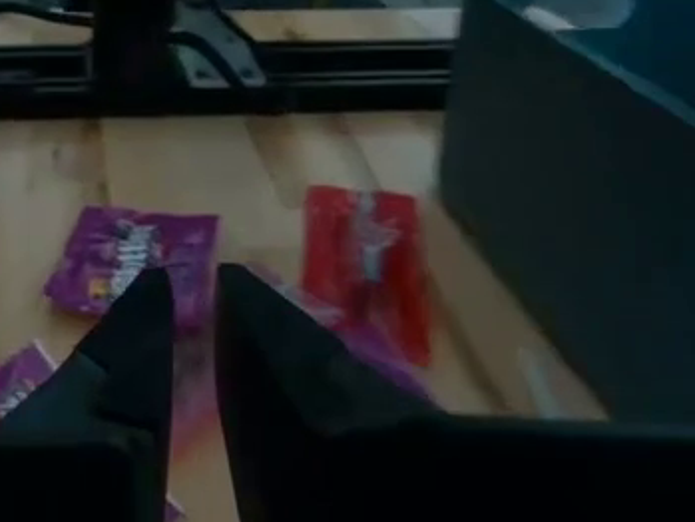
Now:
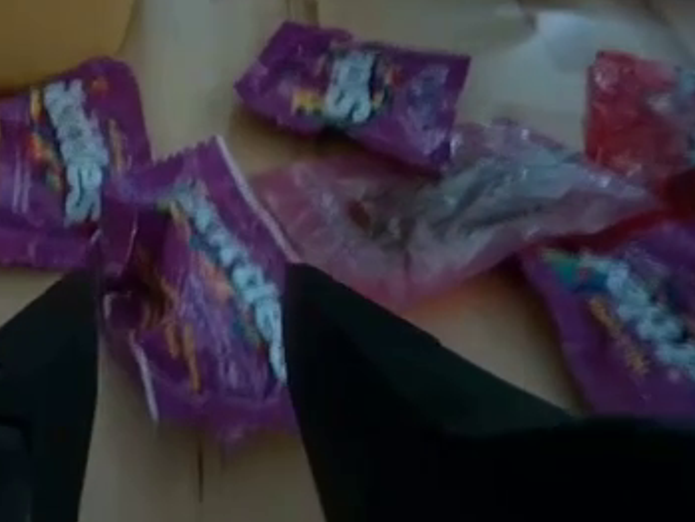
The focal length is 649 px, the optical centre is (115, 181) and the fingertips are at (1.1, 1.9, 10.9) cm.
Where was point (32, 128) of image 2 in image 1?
out of view
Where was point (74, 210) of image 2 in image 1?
out of view
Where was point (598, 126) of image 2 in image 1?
[310, 255]
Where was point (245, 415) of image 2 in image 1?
out of view
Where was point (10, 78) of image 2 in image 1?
out of view
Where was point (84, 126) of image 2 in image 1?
out of view
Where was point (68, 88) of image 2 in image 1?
out of view
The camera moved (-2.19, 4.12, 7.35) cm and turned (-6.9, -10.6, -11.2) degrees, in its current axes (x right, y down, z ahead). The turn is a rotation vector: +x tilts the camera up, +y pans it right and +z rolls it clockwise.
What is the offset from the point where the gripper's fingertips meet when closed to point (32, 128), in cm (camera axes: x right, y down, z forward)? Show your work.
Match in image 1: out of view, so can't triangulate
Estimated depth ≈ 18.5 cm
Right of the camera = (x - centre x) × depth / focal length = (32 - 115) × 18.5 / 649 = -2.4 cm
Down from the camera = (y - centre y) × depth / focal length = (128 - 181) × 18.5 / 649 = -1.5 cm
From the fingertips = (right, down, depth) - fingertips = (-2.4, -1.5, 18.5) - (1.1, 1.9, 10.9) = (-3.5, -3.4, 7.6) cm
Between the fingers? no
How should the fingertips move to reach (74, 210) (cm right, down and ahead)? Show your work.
Match in image 1: out of view, so can't triangulate
Estimated depth ≈ 16.9 cm
Right of the camera = (x - centre x) × depth / focal length = (74 - 115) × 16.9 / 649 = -1.1 cm
Down from the camera = (y - centre y) × depth / focal length = (210 - 181) × 16.9 / 649 = 0.8 cm
From the fingertips = (right, down, depth) - fingertips = (-1.1, 0.8, 16.9) - (1.1, 1.9, 10.9) = (-2.2, -1.1, 6.0) cm
Between the fingers? no
